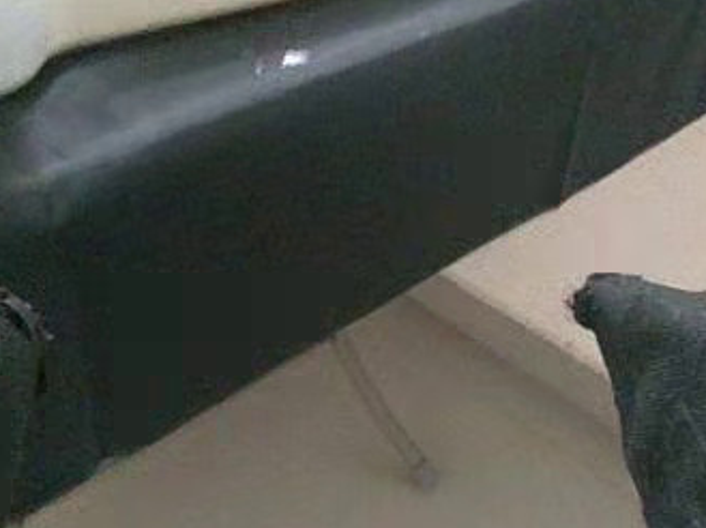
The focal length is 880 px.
In this image, the depth of the spot at pixel (689, 41) is roughly 382 millimeters.
Out of the spot at pixel (112, 204) and the spot at pixel (249, 39), closest to the camera is the spot at pixel (112, 204).
The spot at pixel (56, 86) appears at a camera distance of 228 millimeters.
Going straight from the spot at pixel (269, 192) to the spot at pixel (112, 204) covers 50 millimeters.
Relative to the camera, the spot at pixel (269, 192) sits at a depth of 245 millimeters.
Along the camera's viewing axis, the spot at pixel (664, 132) is 398 millimeters out.
